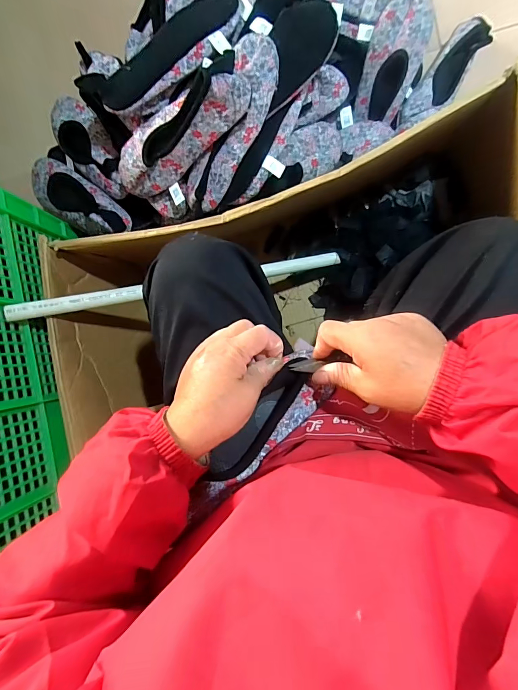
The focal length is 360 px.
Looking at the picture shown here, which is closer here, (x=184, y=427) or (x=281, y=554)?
(x=281, y=554)

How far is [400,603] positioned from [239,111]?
0.61 meters

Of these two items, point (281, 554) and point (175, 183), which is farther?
point (175, 183)

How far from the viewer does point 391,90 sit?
2.211ft

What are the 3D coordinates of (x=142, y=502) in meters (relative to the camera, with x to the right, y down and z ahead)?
(-0.087, 0.117, 0.264)

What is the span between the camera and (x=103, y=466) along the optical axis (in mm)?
278

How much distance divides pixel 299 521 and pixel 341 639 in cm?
6.6

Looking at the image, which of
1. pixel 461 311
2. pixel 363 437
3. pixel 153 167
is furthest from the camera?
pixel 153 167

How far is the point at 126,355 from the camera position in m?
0.72

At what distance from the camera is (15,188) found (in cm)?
124.2

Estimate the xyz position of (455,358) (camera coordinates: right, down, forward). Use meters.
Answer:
(0.146, 0.010, 0.266)

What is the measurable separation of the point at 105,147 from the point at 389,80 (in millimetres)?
539

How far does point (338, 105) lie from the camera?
66.1cm

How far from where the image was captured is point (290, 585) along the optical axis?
0.18 meters

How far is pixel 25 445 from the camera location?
0.54m

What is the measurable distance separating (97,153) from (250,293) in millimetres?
504

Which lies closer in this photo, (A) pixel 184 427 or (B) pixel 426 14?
(A) pixel 184 427

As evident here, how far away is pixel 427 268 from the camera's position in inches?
18.40

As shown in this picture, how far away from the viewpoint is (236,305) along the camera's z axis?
0.38 m

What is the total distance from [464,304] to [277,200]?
0.951 feet

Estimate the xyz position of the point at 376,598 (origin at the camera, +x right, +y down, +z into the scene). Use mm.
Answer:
(57, 123, 170)

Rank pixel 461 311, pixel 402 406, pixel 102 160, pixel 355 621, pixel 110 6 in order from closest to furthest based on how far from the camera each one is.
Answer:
pixel 355 621 < pixel 402 406 < pixel 461 311 < pixel 102 160 < pixel 110 6

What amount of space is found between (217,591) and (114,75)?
0.71m
